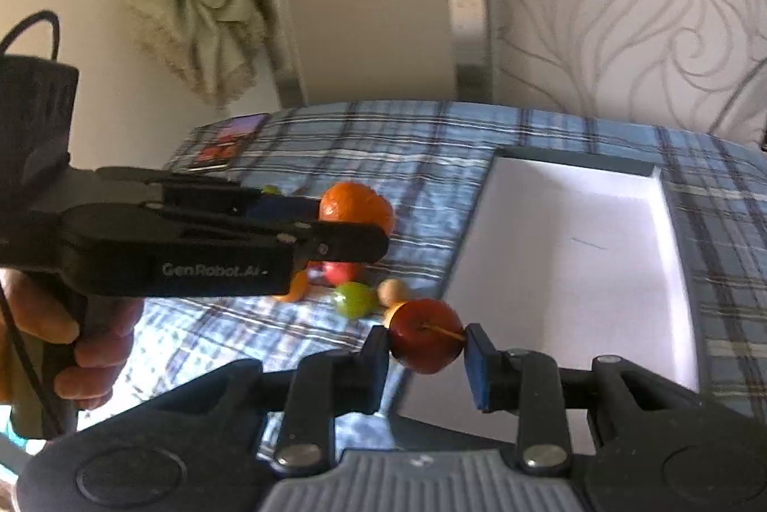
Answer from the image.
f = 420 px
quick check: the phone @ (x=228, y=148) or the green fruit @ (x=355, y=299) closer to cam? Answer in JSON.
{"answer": "green fruit"}
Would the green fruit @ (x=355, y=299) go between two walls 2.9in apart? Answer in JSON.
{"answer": true}
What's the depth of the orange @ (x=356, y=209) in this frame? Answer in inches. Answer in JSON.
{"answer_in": 7.8}
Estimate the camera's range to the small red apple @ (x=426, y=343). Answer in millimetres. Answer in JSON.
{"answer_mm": 121}
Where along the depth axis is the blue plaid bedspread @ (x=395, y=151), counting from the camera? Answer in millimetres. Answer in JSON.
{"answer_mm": 501}
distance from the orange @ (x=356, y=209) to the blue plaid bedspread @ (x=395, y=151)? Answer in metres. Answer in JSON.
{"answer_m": 0.315}
